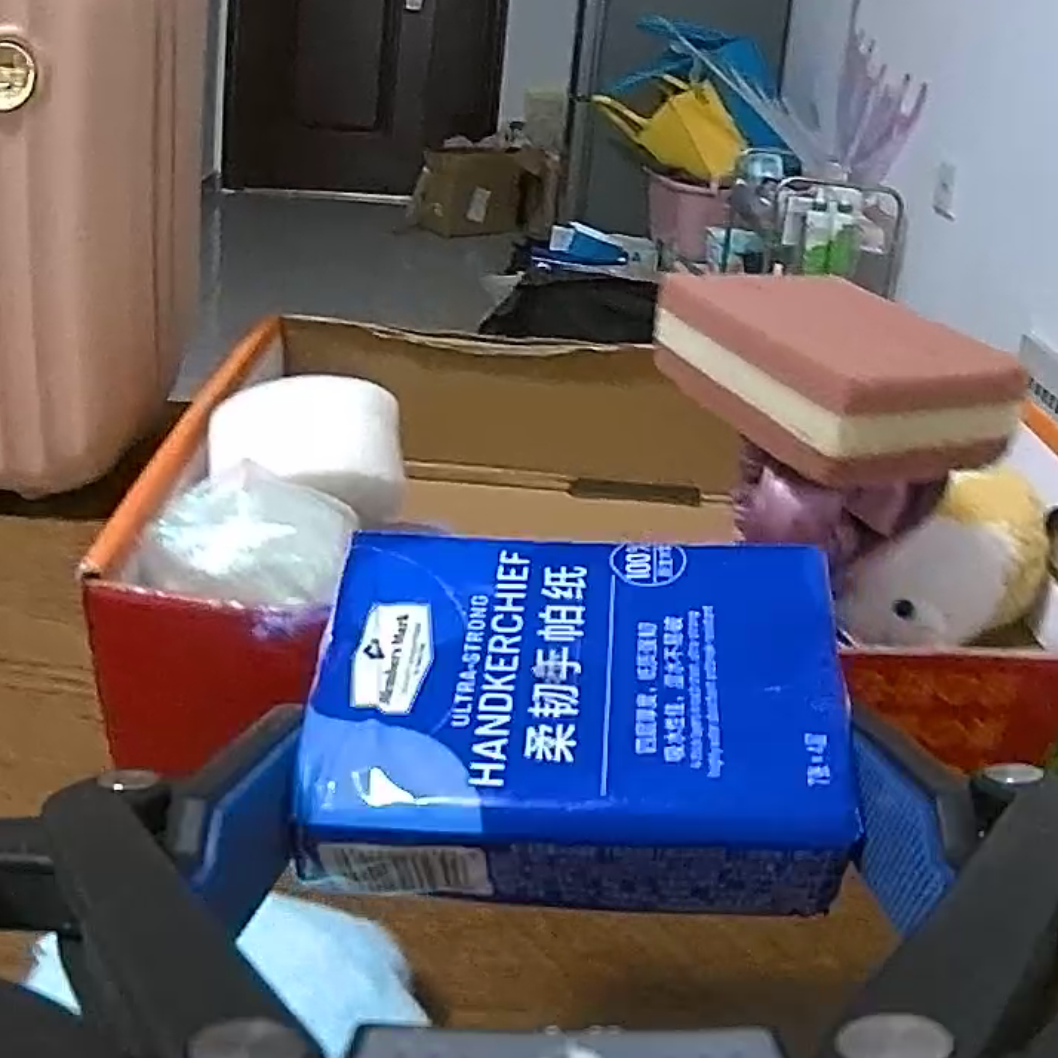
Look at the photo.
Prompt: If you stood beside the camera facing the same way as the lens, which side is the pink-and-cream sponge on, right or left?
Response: right

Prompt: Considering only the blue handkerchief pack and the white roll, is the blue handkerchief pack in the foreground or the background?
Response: the foreground

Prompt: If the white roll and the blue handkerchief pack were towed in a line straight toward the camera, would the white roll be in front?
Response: no

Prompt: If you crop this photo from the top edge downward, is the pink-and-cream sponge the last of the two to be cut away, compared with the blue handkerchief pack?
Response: no

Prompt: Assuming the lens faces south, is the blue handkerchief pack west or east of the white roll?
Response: west

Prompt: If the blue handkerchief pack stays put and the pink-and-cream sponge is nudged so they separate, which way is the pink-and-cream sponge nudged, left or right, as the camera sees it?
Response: right

